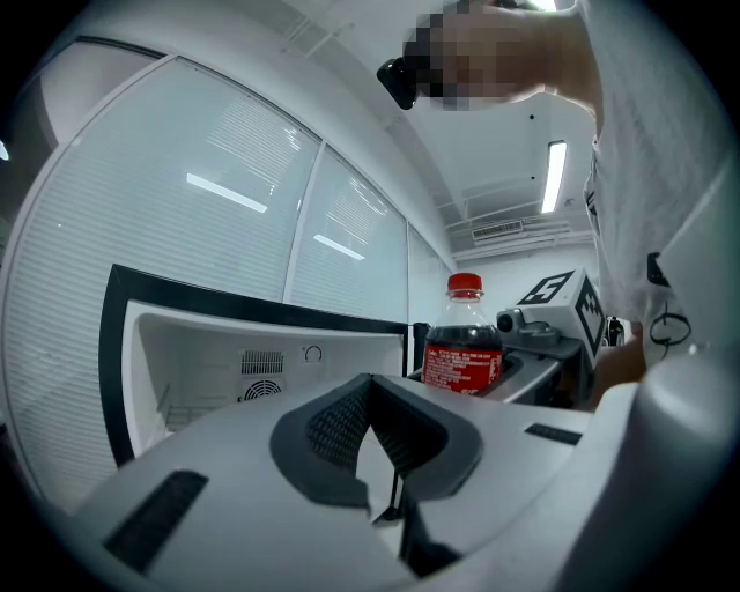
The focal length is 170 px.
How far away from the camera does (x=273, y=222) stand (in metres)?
0.661

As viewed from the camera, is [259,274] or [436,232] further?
[436,232]

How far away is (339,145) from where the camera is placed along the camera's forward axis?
985mm

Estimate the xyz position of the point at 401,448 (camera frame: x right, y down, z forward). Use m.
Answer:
(0.017, 0.084, 0.076)

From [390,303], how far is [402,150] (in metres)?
1.938

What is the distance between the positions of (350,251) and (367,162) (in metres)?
0.842

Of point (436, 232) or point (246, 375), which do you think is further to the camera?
point (436, 232)

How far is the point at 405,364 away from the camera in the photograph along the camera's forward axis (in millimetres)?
328

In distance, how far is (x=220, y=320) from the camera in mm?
120

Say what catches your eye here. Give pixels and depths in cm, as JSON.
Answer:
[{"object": "bottle", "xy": [463, 346], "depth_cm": 10.6}]

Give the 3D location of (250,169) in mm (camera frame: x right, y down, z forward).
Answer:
(-516, -541, 567)

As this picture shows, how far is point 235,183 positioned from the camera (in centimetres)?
52.4

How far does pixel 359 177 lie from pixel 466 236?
2.686 metres

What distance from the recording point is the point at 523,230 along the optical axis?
2288mm

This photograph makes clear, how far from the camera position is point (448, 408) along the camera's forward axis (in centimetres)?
6.6

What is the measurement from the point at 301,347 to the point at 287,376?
0.073 meters

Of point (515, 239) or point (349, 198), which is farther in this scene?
point (515, 239)

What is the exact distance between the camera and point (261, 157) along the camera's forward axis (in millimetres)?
604
